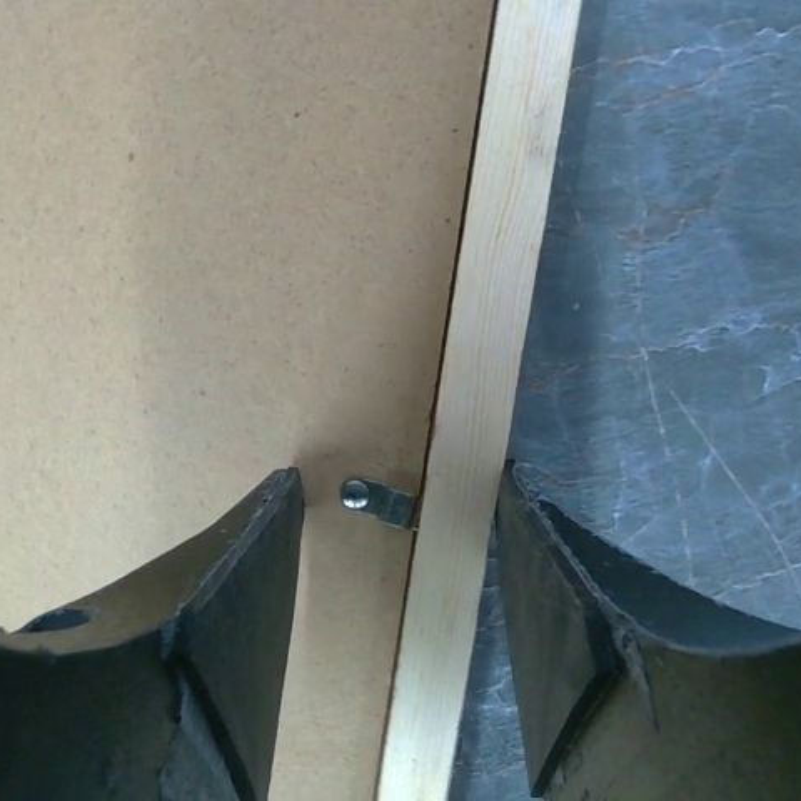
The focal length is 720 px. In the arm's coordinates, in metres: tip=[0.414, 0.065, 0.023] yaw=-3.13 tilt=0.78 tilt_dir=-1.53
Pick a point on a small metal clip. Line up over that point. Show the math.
Small metal clip: pixel (371, 499)
Spot straight below the gripper: (399, 472)
Error right in the picture ≈ -0.006 m
Error up in the picture ≈ -0.006 m
Picture right, in the arm's axes = (cos(yaw), sin(yaw)) = (cos(-3.13), sin(-3.13)) = (-1.000, -0.012)
Picture up, in the arm's axes = (-sin(yaw), cos(yaw)) = (0.012, -1.000)
Move = error right × picture right + error up × picture up = -0.006 × (-1.000, -0.012) + (-0.006) × (0.012, -1.000) = (0.006, 0.006) m
Goal = tip + move = (0.414, 0.065) + (0.006, 0.006) = (0.420, 0.071) m
Length of the move = √(0.006² + 0.006²) = 0.008 m
Lined up already (within 0.02 m)? 0.008 < 0.02, so yes
